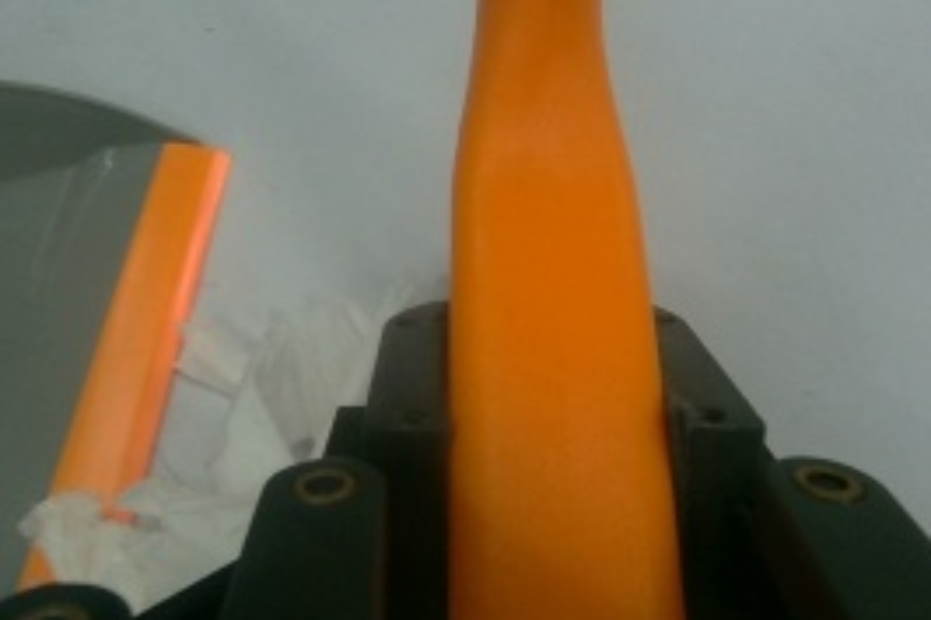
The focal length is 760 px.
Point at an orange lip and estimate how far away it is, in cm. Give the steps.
Location: (127, 362)
Endpoints: (95, 492), (206, 149)
Apparent span = √((206 − 95)² + (492 − 149)²) = 361 px
Actual span ≈ 9.1 cm
Distance = focal length × actual span ÷ apparent span = 760 × 9.1 ÷ 361 = 19.2 cm
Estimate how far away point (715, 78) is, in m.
0.189
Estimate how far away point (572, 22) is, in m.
0.101
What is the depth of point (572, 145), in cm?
9.5
